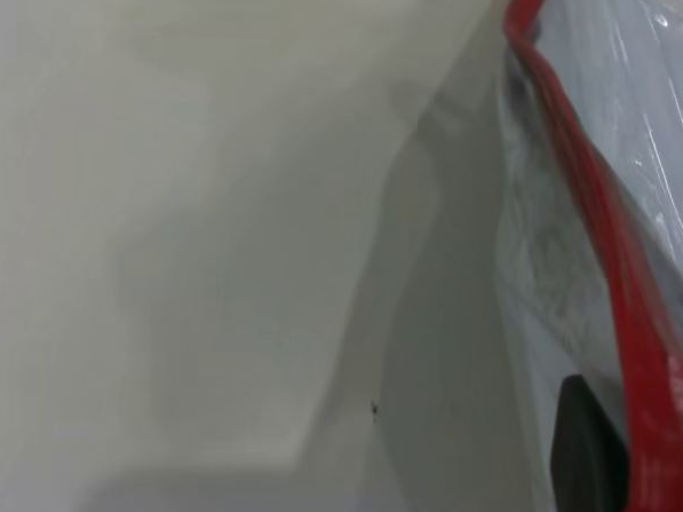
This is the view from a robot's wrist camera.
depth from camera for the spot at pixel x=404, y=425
0.245 m
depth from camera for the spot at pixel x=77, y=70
0.265 m
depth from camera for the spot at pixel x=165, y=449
0.229 m
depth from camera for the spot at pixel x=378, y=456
0.239 m
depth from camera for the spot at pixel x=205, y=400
0.236 m
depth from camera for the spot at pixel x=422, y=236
0.269 m
